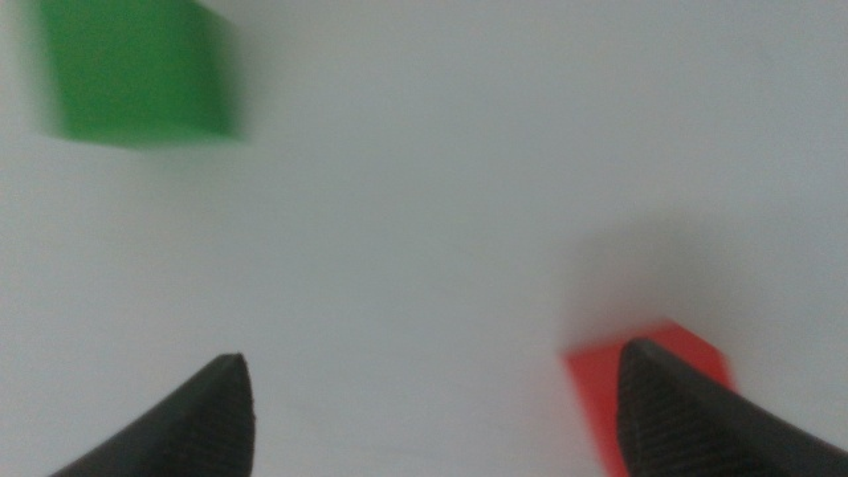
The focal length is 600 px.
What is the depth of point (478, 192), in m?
0.250
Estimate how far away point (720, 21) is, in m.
0.247
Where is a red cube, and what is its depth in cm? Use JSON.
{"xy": [599, 380], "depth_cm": 23.3}
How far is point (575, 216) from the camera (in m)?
0.251
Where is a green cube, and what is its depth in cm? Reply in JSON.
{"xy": [134, 68], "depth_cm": 20.1}
